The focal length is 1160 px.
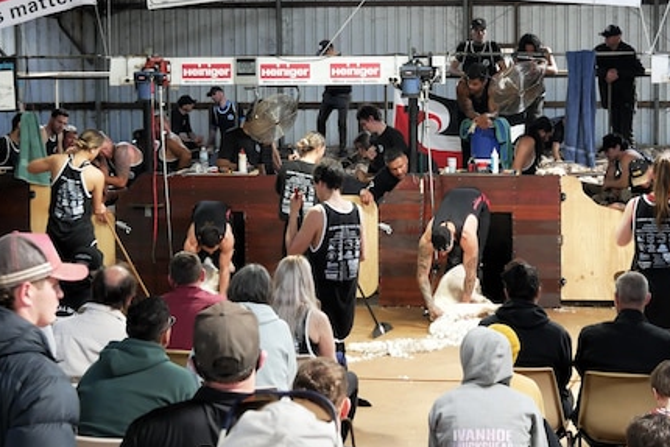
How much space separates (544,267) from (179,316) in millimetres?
5784

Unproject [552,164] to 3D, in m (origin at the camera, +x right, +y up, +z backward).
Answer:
(2.11, 0.57, -11.16)

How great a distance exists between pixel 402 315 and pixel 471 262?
4.06 ft

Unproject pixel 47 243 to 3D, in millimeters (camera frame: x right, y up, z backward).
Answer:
(-722, -49, -3005)

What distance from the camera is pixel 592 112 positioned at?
11.5 meters

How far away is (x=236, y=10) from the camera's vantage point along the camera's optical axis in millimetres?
22462

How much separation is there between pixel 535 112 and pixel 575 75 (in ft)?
3.60

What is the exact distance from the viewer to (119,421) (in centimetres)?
389

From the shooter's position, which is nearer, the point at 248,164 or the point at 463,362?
the point at 463,362

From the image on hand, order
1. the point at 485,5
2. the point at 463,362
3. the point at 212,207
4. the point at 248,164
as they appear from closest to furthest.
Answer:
the point at 463,362 < the point at 212,207 < the point at 248,164 < the point at 485,5

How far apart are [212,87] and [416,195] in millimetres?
8546

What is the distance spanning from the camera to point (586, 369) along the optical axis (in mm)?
5515

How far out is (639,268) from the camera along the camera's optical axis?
264 inches

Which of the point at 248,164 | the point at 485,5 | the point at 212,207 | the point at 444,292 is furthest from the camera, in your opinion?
the point at 485,5

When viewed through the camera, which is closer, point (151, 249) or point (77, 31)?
point (151, 249)

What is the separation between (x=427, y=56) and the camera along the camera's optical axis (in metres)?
10.4

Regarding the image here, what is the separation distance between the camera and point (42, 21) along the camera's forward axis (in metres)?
21.8

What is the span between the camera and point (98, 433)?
12.8ft

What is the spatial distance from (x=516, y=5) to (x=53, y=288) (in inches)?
757

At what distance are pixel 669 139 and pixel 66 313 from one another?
16.4 metres

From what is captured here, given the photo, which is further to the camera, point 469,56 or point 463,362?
point 469,56

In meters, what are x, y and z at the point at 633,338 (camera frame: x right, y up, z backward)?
(1.38, -0.54, -5.36)

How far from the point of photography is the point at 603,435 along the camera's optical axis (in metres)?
5.31
